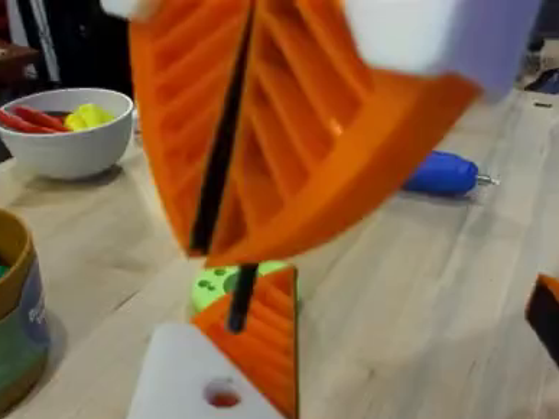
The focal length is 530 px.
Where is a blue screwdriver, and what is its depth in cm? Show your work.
Location: (448, 175)
Edge pixels: (450, 195), (453, 155)
Apparent size = sqrt((453 - 450)^2 + (195 - 155)^2) = 40 px
True size: about 4.3 cm
Depth = focal length * true size / apparent size = 530 * 4.3 / 40 = 57.0 cm
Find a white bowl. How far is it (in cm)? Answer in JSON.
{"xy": [70, 156], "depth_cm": 56.4}
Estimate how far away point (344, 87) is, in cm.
11.0
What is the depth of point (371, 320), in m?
0.42
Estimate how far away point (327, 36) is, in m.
0.11
